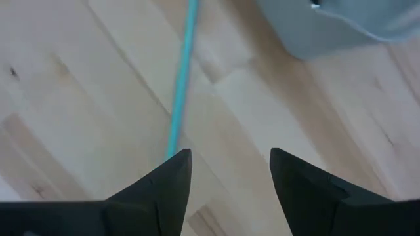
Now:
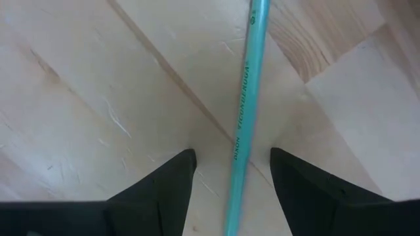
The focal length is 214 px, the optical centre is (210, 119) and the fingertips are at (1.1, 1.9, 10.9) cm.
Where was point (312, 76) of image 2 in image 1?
[216, 81]
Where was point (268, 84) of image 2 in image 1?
[193, 87]
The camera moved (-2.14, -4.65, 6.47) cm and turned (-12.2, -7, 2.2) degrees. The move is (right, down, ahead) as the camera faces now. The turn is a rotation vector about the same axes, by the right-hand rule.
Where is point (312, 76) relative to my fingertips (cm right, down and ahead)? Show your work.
In image 1: (216, 81)
Lens distortion: small
With the camera's turn undone = (216, 81) rotated by (12.2, 7, -2.2) degrees = (241, 30)
Shift in x = 241 - 312 = -71 px
Pixels from centre = 241 - 210 = 31 px
Depth = (focal length × move right - pixels from centre × move ahead) / shift = (214 × (-2.14) - 31 × 6.47) / (-71) = (-457.96 - 200.57) / (-71) = -658.53 / (-71) = 9.3 cm
Right of the camera = (x - centre x) × depth / focal length = (312 - 210) × 9.3 / 214 = 4.4 cm
Down from the camera = (y - centre y) × depth / focal length = (76 - 119) × 9.3 / 214 = -1.9 cm
From the fingertips = (right, down, depth) - fingertips = (4.4, -1.9, 9.3) - (1.1, 1.9, 10.9) = (3.3, -3.8, -1.6) cm
Between the fingers? no
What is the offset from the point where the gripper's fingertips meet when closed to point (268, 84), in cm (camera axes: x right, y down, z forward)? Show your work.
In image 1: (193, 87)
Lens distortion: small
With the camera's turn undone = (193, 87) rotated by (12.2, 7, -2.2) degrees = (217, 38)
Shift in x = 217 - 268 = -51 px
Pixels from centre = 217 - 210 = 7 px
Depth = (focal length × move right - pixels from centre × move ahead) / shift = (214 × (-2.14) - 7 × 6.47) / (-51) = (-457.96 - 45.29) / (-51) = -503.25 / (-51) = 9.9 cm
Right of the camera = (x - centre x) × depth / focal length = (268 - 210) × 9.9 / 214 = 2.7 cm
Down from the camera = (y - centre y) × depth / focal length = (84 - 119) × 9.9 / 214 = -1.6 cm
From the fingertips = (right, down, depth) - fingertips = (2.7, -1.6, 9.9) - (1.1, 1.9, 10.9) = (1.6, -3.5, -1.0) cm
Between the fingers? no
